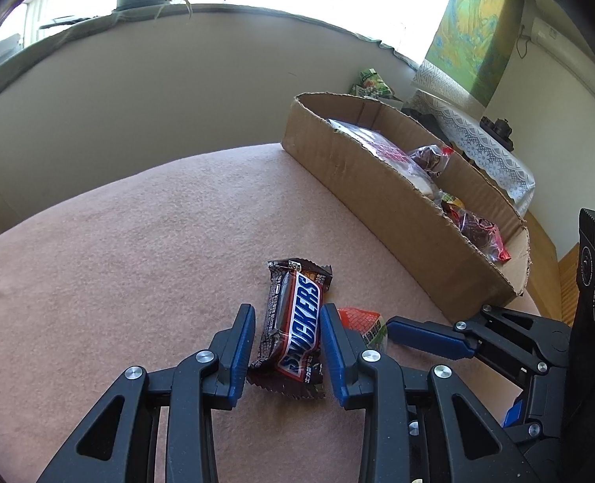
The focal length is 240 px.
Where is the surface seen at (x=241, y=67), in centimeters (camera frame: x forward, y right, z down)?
(47.3, -13.3, -43.1)

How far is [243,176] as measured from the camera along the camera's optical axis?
204 millimetres

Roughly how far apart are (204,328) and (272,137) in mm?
700

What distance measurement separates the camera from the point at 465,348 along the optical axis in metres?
0.102

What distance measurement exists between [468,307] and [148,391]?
0.192 m

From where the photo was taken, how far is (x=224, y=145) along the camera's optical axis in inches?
24.68

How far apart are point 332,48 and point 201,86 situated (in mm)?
409

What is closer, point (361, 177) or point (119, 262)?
point (119, 262)

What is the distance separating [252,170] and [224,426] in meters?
0.200

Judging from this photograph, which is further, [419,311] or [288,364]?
[419,311]

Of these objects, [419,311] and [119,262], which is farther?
[419,311]

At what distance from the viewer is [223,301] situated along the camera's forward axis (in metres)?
0.132

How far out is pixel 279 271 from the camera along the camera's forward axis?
0.445 ft

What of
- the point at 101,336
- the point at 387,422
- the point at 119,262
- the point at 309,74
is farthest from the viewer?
the point at 309,74

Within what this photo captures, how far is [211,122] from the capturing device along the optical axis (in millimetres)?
546

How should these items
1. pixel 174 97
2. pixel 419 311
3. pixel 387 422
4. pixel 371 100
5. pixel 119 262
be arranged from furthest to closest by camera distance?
pixel 174 97 → pixel 371 100 → pixel 419 311 → pixel 119 262 → pixel 387 422

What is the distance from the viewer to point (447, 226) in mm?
131

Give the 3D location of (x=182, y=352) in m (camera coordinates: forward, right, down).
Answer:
(0.108, -0.060, 0.058)

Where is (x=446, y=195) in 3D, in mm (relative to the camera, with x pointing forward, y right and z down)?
(243, 175, -55)

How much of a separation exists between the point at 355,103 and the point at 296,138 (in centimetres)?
11.9

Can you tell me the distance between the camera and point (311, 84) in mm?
629

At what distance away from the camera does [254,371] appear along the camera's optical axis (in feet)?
0.322

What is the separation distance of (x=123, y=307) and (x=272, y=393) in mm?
98
